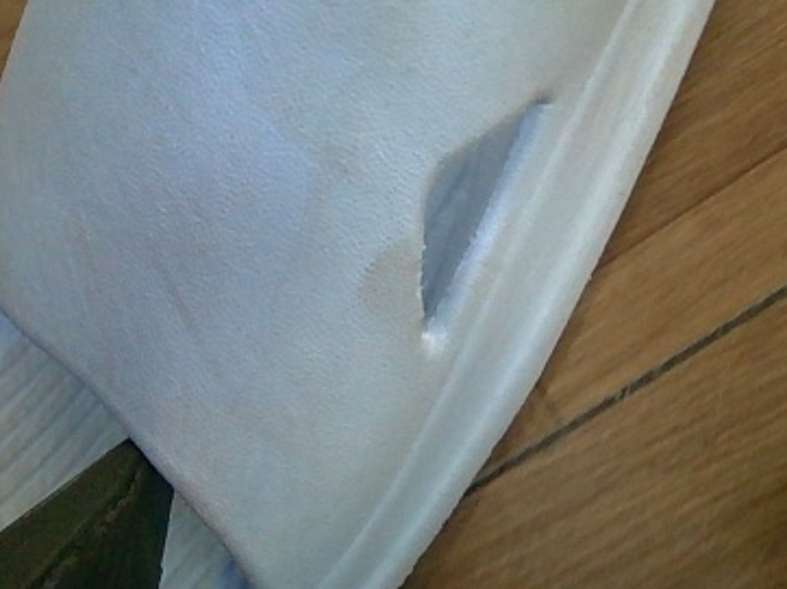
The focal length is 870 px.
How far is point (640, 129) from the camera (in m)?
0.114
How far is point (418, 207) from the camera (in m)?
0.096
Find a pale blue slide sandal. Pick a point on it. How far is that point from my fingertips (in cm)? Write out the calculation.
Where the fingertips would meet: pixel (530, 460), depth ~ 10.0 cm
Pale blue slide sandal: pixel (311, 170), depth ~ 9.3 cm
Forward = object depth - fingertip depth = 9.3 - 10.0 = -0.7 cm
Right of the fingertips ~ -2.4 cm
Down from the fingertips ~ -3.3 cm
Distance = sqrt(forward**2 + right**2 + down**2) = sqrt((-0.7)**2 + (-2.4)**2 + (-3.3)**2) = 4.1 cm
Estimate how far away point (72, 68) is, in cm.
9.8
